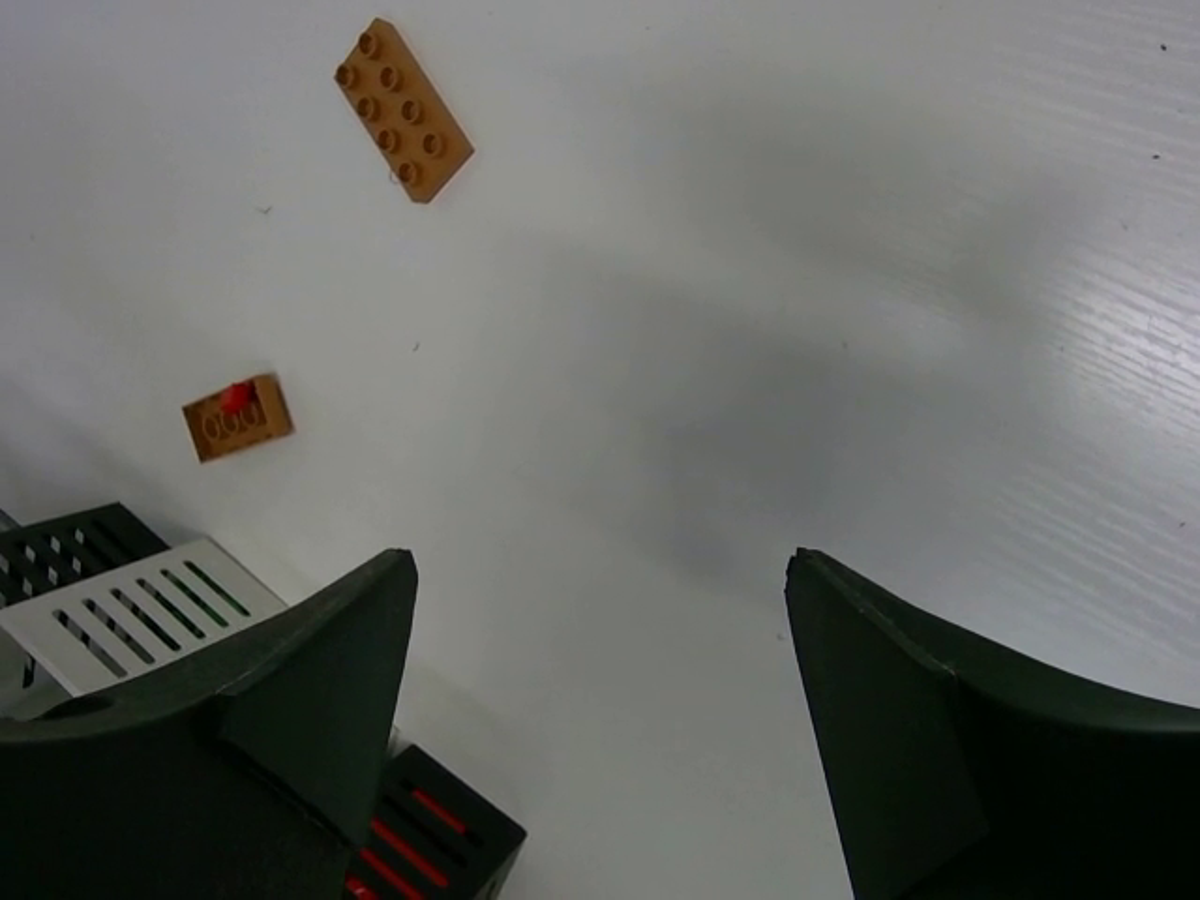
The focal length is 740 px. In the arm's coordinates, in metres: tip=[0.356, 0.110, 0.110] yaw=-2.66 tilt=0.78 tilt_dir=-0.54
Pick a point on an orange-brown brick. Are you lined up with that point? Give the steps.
Orange-brown brick: pixel (404, 111)
Spot straight below the gripper: (770, 452)
Offset right in the picture ≈ -0.144 m
Offset up in the picture ≈ 0.125 m
Picture right, in the arm's axes = (cos(yaw), sin(yaw)) = (cos(-2.66), sin(-2.66)) = (-0.886, -0.463)
Picture up, in the arm's axes = (-sin(yaw), cos(yaw)) = (0.463, -0.886)
Move = offset right × picture right + offset up × picture up = -0.144 × (-0.886, -0.463) + 0.125 × (0.463, -0.886) = (0.185, -0.044) m
Target = tip + move = (0.356, 0.110) + (0.185, -0.044) = (0.541, 0.066) m
Length of the move = √(0.185² + (-0.044)²) = 0.190 m
Lined up (within 0.02 m)? 0.190 ≥ 0.02, so no
